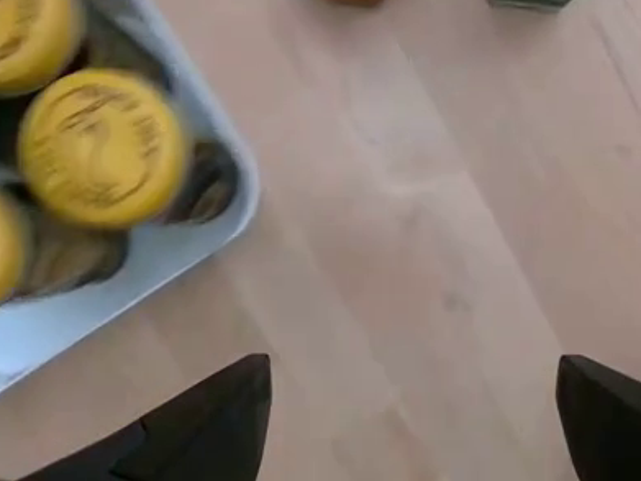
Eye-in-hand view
(1) Say the depth of the yellow lid at (105, 138). Measure in cm. No need to be exact. Leave out the unit.
Solution: 17
(2) What's the actual width across the yellow lid at (105, 138) in cm? No need to be exact. Leave out the unit.
Solution: 5
